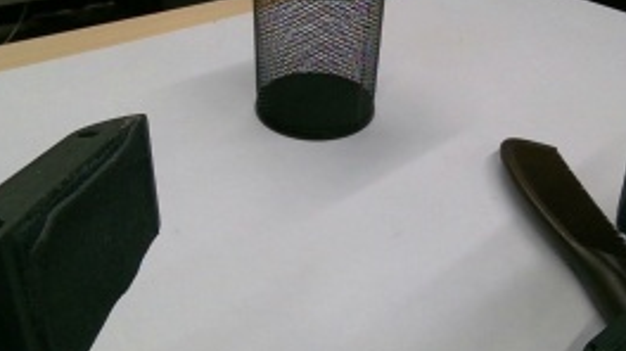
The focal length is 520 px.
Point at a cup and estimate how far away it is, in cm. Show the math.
Pixel: (311, 60)
Opposite edges: (254, 43), (378, 43)
Apparent size = 378 − 254 = 124 px
Physical size ≈ 7.5 cm
Distance = focal length × physical size ÷ apparent size = 520 × 7.5 ÷ 124 = 31.5 cm
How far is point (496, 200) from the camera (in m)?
0.297
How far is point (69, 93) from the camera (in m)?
0.359
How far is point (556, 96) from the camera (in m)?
0.407
